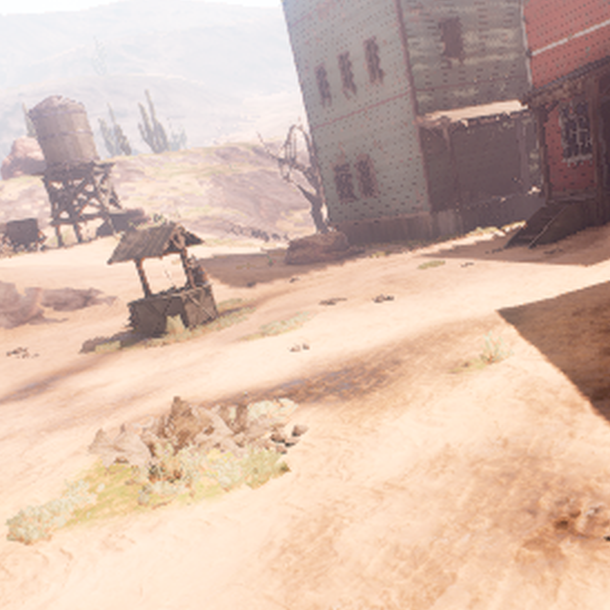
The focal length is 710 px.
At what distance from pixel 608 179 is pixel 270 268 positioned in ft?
41.5

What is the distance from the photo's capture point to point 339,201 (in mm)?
31707

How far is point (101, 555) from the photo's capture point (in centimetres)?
580

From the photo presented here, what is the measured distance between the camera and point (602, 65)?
17095 millimetres

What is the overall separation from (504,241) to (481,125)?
5.69m

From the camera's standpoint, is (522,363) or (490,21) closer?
(522,363)

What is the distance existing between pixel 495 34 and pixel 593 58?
8.16 meters

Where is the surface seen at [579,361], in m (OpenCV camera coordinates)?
(3.11, 0.64, 7.67)

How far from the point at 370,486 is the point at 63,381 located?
9592 millimetres

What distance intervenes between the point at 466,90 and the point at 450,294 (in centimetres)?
1503

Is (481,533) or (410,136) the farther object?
(410,136)

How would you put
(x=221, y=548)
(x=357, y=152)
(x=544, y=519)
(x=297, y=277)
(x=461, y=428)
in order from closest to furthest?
(x=544, y=519) → (x=221, y=548) → (x=461, y=428) → (x=297, y=277) → (x=357, y=152)

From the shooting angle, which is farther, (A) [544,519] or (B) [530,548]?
(A) [544,519]

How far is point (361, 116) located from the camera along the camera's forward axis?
2863cm

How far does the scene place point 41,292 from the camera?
82.6 feet

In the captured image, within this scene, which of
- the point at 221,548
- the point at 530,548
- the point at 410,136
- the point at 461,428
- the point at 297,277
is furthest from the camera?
the point at 410,136

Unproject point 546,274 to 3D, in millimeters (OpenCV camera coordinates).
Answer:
(4692, -556, 13435)

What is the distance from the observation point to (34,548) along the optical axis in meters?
6.26

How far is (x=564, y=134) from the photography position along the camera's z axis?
69.2ft

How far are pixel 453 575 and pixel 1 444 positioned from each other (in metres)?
7.94

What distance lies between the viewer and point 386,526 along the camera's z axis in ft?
16.5

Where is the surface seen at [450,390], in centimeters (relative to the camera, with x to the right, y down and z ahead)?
(164, 96, 772)

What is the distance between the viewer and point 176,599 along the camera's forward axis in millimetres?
4729
